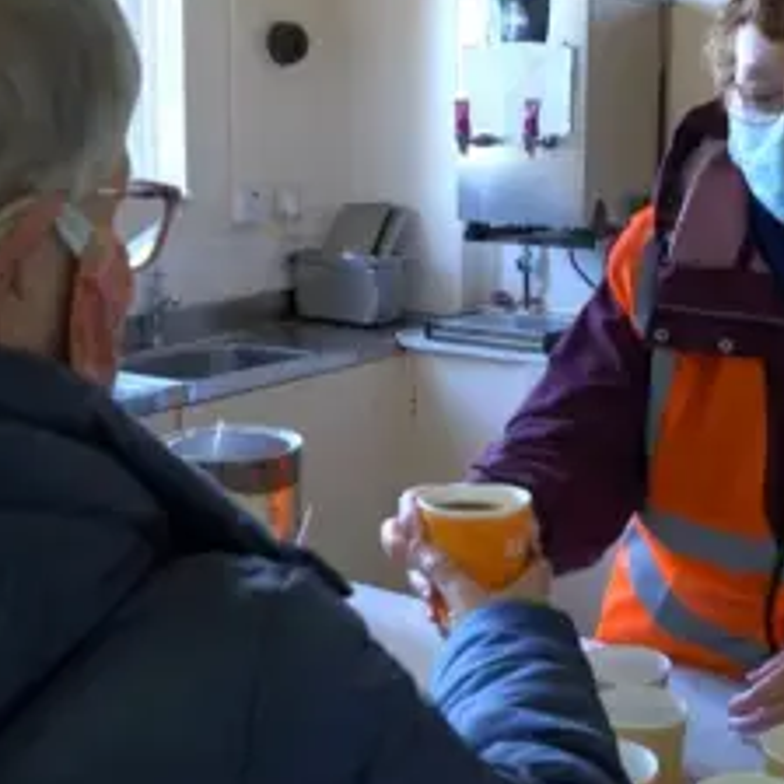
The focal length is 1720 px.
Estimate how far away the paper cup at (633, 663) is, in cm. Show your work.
Opposite edges: (590, 665), (671, 665)
True size ~ 6.4 cm
Size in pixels = 671 - 590 = 81 px
Depth = focal length * true size / size in pixels = 1720 * 6.4 / 81 = 135.9 cm
